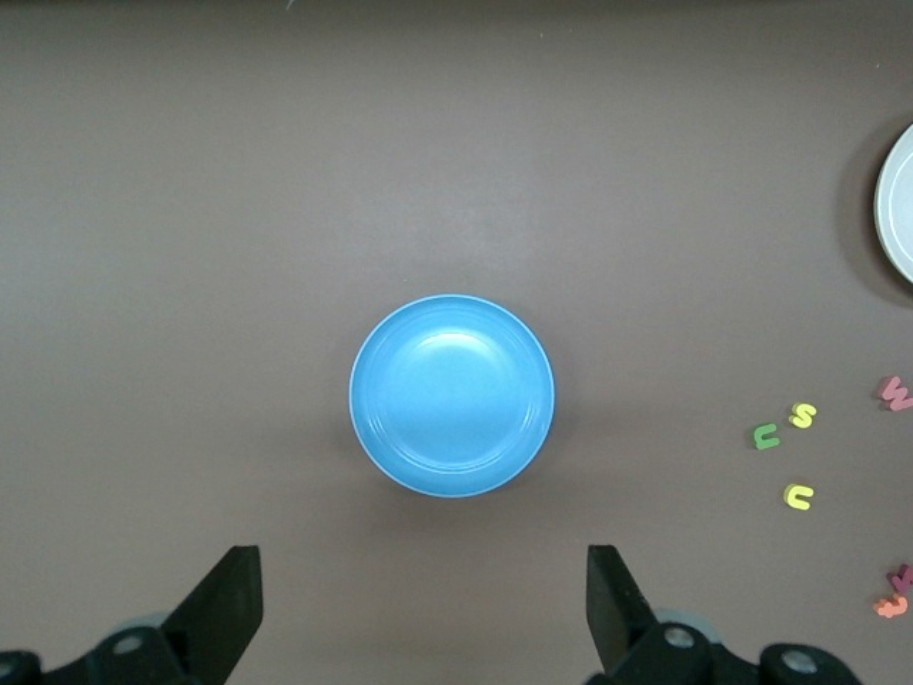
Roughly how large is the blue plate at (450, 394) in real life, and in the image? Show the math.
Actual size ≈ 19.9 cm
Edge pixels: (348, 396), (555, 396)
Apparent size = 555 - 348 = 207 px
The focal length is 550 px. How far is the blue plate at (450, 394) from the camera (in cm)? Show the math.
Distance = focal length · actual size / apparent size = 550 · 19.9 / 207 = 52.9 cm
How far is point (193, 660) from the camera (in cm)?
11.3
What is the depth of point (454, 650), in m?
0.57
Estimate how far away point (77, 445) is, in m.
0.56
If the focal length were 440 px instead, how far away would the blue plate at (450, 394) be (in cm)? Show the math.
Distance = focal length · actual size / apparent size = 440 · 19.9 / 207 = 42.3 cm
